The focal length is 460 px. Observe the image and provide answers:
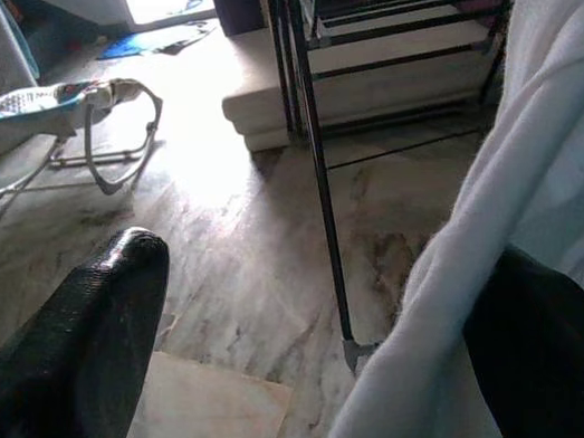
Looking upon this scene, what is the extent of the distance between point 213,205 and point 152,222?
172mm

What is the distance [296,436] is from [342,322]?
0.202m

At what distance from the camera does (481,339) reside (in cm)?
7.2

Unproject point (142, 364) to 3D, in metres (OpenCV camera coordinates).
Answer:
(-0.028, 0.028, 0.084)

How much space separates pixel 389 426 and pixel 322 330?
835 millimetres

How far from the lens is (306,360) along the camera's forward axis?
837 millimetres

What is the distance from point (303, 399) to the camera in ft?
2.576

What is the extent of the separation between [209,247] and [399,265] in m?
0.454

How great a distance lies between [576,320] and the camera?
64 mm

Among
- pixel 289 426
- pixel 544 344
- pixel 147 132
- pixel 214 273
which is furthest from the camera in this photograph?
pixel 147 132

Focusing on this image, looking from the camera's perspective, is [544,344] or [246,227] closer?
[544,344]

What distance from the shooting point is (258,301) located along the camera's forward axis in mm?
957

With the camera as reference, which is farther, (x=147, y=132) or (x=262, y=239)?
(x=147, y=132)

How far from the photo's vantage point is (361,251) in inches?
39.73

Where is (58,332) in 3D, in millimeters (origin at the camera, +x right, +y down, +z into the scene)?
(-31, 15, 60)

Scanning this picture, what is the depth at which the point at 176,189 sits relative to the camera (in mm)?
1331

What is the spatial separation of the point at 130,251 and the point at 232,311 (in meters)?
0.887

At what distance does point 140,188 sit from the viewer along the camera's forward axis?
1367mm

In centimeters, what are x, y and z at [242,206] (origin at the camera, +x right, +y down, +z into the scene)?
(-13.2, -3.4, 121.8)

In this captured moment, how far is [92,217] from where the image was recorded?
1.291 m

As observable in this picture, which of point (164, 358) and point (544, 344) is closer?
point (544, 344)

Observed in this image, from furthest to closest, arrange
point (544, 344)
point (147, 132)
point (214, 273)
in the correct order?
point (147, 132) → point (214, 273) → point (544, 344)

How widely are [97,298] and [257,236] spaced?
41.31 inches
